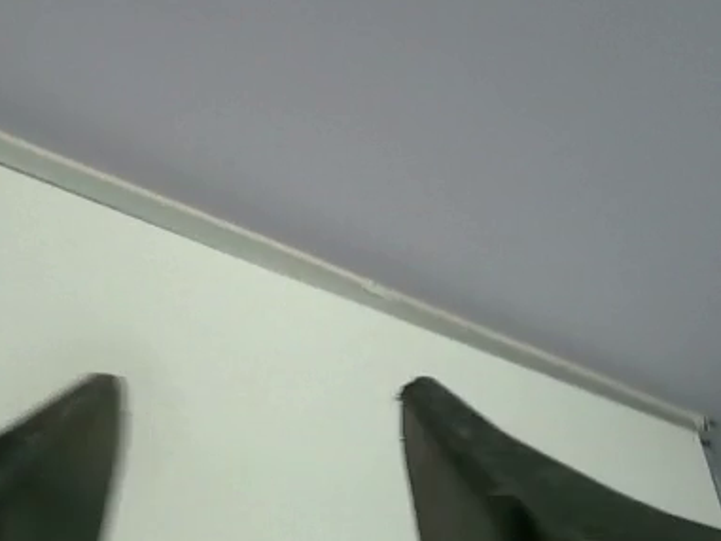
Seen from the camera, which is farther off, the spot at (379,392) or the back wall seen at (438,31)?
The spot at (379,392)
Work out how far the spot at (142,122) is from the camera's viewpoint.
24.5 in
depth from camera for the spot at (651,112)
24.6 in
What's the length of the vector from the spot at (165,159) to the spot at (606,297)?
18.7 in
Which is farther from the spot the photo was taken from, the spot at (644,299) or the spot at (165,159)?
The spot at (644,299)
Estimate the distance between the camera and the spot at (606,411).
34.4 in
